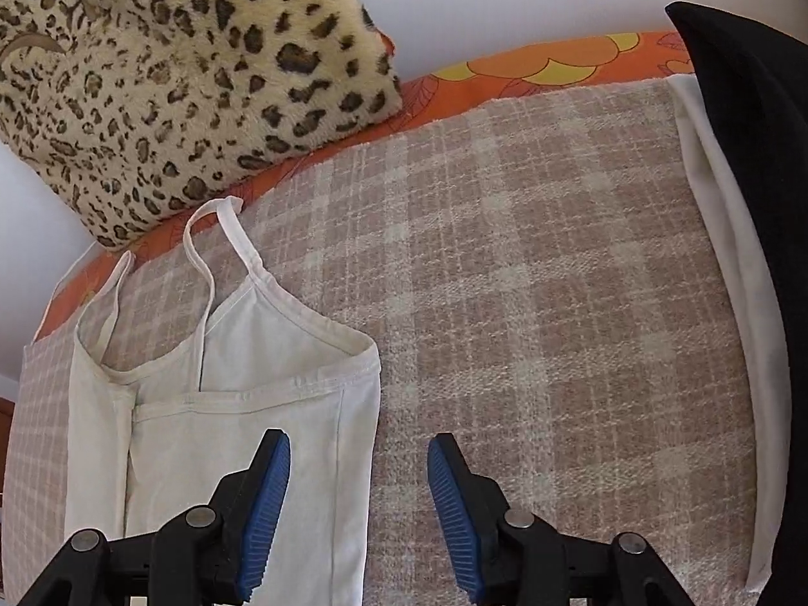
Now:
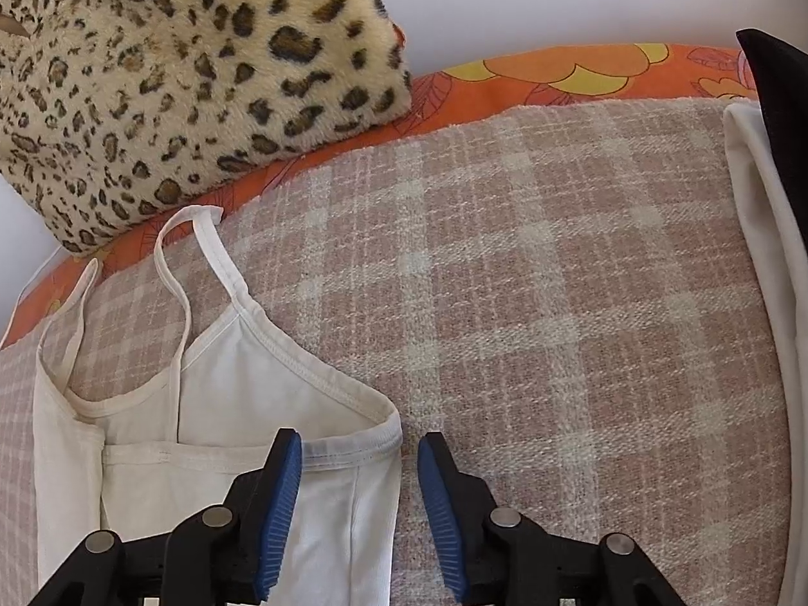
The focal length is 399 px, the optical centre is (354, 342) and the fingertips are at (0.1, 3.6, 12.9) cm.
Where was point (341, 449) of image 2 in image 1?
[330, 375]
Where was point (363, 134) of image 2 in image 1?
[361, 132]
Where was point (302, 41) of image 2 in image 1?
[303, 55]
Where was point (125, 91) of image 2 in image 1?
[154, 101]
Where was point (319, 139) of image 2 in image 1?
[324, 138]
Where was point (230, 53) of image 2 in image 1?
[244, 67]
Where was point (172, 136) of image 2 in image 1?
[197, 139]
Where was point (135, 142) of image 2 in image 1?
[165, 145]
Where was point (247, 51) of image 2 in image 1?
[258, 65]
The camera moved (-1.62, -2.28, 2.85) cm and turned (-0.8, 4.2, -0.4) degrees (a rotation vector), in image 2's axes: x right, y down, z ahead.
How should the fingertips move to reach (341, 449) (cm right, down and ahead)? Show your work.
In image 1: (330, 375)
Lens distortion: small
Without the rotation = (330, 375) rotated by (0.8, -4.2, 0.4) degrees = (300, 369)
Disparity in y = 369 - 449 = -80 px
Pixels from centre = 369 - 342 = 27 px
Depth = (focal length × move down - pixels from centre × move ahead) / disparity = (399 × (-2.28) - 27 × 2.85) / (-80) = (-909.72 - 76.95) / (-80) = -986.67 / (-80) = 12.3 cm
Right of the camera = (x - centre x) × depth / focal length = (341 - 354) × 12.3 / 399 = -0.4 cm
Down from the camera = (y - centre y) × depth / focal length = (449 - 342) × 12.3 / 399 = 3.3 cm
Offset = (right, down, depth) - fingertips = (-0.4, 3.3, 12.3) - (0.1, 3.6, 12.9) = (-0.5, -0.3, -0.6) cm
Would the fingertips close on that exact spot? yes
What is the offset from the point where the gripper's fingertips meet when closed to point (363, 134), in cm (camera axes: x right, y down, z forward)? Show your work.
In image 1: (361, 132)
Lens distortion: large, but it mostly cancels out here
Without the rotation = (361, 132) rotated by (0.8, -4.2, 0.4) degrees = (333, 125)
Disparity in x = 333 - 363 = -30 px
Pixels from centre = 333 - 354 = -21 px
Depth = (focal length × move right - pixels from centre × move ahead) / disparity = (399 × (-1.62) - (-21) × 2.85) / (-30) = (-646.38 - (-59.85)) / (-30) = -586.53 / (-30) = 19.6 cm
Right of the camera ≈ 0.5 cm
Down from the camera ≈ -11.3 cm
Offset = (right, down, depth) - fingertips = (0.5, -11.3, 19.6) - (0.1, 3.6, 12.9) = (0.4, -14.9, 6.7) cm
Would the fingertips close on that exact spot? no
